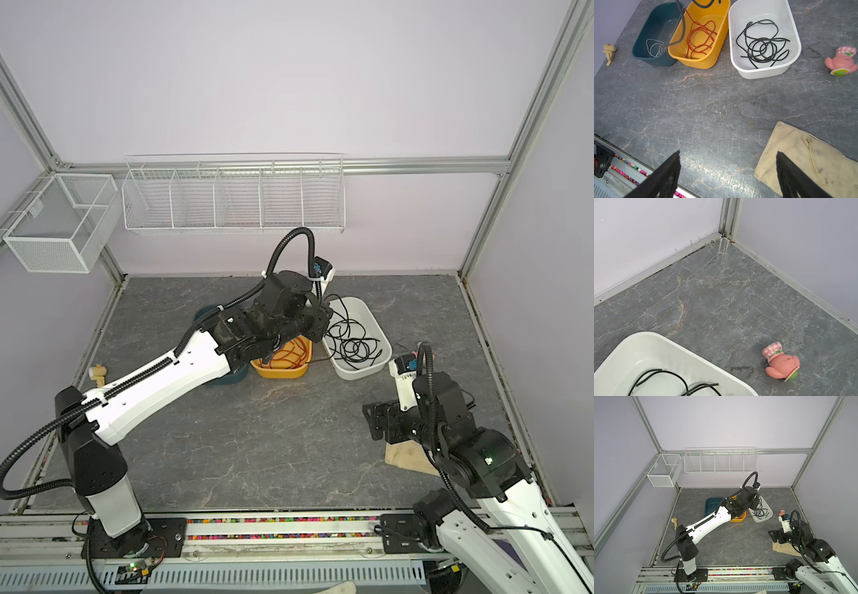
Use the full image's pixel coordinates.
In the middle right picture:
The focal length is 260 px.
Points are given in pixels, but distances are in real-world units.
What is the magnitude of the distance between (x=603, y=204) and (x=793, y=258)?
42.1cm

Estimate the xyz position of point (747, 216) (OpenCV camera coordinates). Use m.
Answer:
(0.042, -0.179, 0.705)

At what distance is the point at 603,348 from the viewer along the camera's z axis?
1.458 feet

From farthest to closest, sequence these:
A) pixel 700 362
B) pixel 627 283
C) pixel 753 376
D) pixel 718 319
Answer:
pixel 627 283
pixel 718 319
pixel 753 376
pixel 700 362

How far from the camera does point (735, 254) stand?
0.68 meters

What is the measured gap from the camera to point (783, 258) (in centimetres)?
67.0

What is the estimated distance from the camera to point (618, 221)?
50.7 centimetres

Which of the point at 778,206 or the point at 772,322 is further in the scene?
the point at 778,206

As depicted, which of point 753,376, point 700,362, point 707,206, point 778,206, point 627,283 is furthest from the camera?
point 707,206

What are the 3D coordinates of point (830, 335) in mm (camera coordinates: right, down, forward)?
(191, 75, 552)

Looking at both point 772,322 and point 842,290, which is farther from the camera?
point 842,290

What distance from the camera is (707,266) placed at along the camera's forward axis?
0.63 metres

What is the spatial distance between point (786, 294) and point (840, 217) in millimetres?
156

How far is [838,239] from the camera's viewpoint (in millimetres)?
575

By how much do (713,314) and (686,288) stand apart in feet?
0.29

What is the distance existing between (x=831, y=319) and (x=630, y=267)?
0.44m

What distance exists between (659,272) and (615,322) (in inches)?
6.42

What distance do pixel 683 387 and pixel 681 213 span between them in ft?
1.26

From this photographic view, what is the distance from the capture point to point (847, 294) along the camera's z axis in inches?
23.45

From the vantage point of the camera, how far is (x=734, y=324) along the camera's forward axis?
0.53m

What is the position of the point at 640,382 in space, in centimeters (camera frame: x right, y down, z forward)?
(-14.4, 13.5, 40.5)

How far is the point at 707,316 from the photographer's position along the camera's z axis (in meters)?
0.54

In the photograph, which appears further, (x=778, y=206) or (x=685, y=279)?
(x=778, y=206)
